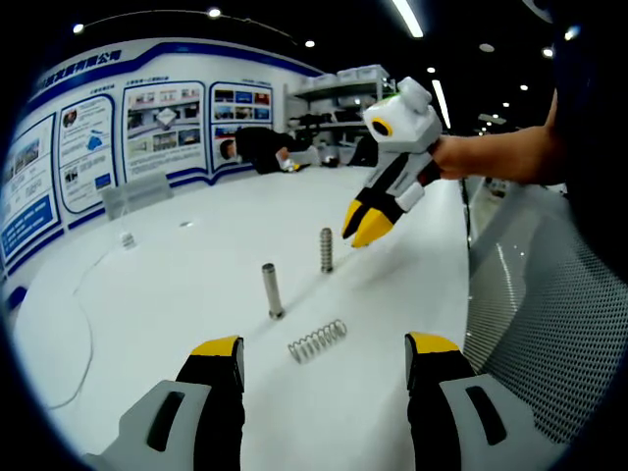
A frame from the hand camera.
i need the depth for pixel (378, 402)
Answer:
111mm.
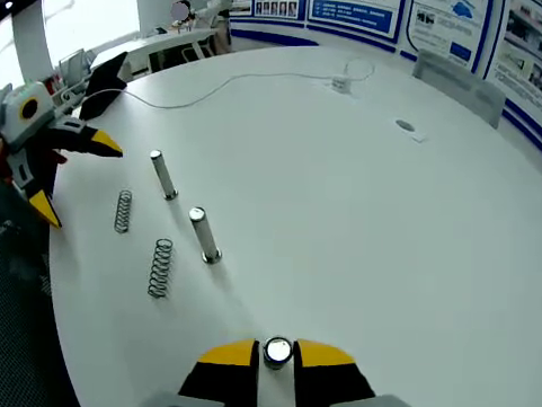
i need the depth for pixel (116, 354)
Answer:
134mm.
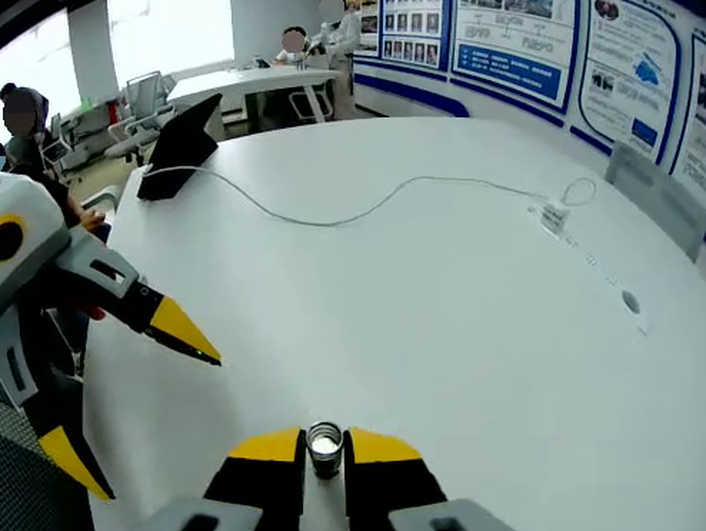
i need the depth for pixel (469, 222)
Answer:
364mm.
